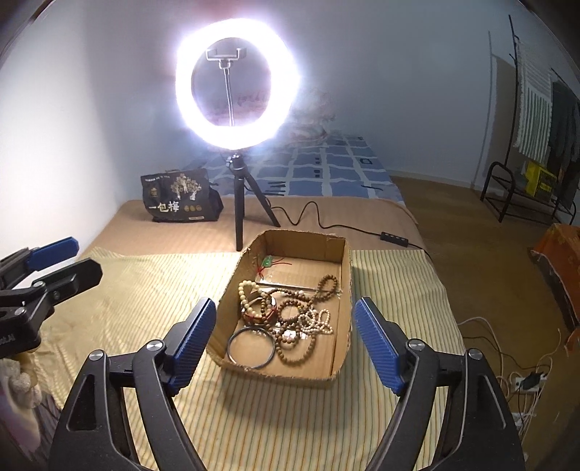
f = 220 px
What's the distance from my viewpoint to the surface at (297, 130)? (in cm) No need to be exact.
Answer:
About 108cm from the camera.
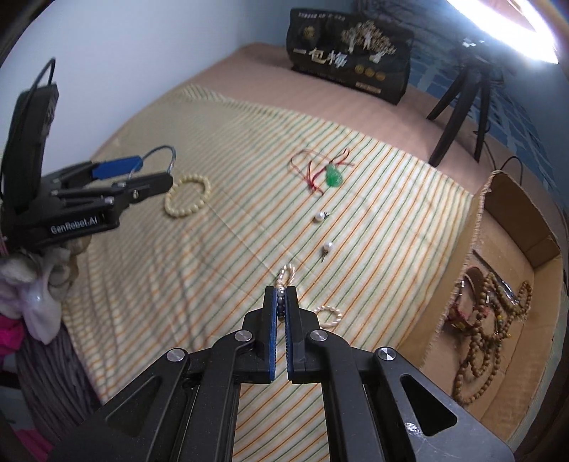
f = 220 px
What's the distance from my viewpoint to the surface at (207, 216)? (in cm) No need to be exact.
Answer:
About 22cm from the camera.
